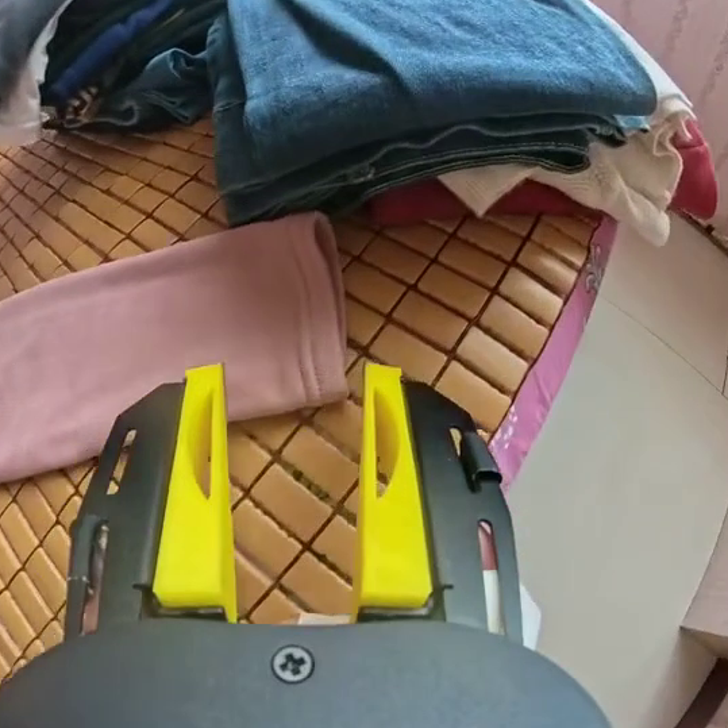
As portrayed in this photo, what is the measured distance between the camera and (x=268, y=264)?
7.85 inches

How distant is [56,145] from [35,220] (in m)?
0.13

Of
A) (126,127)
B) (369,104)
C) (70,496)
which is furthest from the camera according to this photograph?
(126,127)

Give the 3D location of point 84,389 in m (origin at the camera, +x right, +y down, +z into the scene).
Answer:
(-0.170, 0.016, 0.190)

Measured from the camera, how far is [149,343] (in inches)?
7.72

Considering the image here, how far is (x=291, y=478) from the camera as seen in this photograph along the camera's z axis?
0.18 m

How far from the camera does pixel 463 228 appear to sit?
215 mm

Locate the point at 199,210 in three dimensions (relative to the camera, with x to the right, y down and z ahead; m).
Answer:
(-0.113, -0.110, 0.237)

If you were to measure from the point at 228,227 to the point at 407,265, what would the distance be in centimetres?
11.9

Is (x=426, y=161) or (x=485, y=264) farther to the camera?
(x=485, y=264)

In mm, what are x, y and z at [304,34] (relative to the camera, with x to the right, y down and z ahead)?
(-21, -158, 140)

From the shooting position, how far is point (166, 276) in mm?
205

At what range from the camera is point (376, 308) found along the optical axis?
201 millimetres

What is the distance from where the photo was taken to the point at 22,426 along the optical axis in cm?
18.0

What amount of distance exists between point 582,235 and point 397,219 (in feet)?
0.38

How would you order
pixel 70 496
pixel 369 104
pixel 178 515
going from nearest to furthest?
pixel 178 515, pixel 369 104, pixel 70 496

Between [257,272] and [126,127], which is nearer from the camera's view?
[257,272]

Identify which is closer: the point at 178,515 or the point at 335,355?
the point at 178,515

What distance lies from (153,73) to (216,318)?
232mm

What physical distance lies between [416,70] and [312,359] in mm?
136

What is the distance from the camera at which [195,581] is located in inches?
2.21

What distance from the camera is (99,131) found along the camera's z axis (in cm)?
28.2

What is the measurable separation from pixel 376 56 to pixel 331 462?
0.18 meters
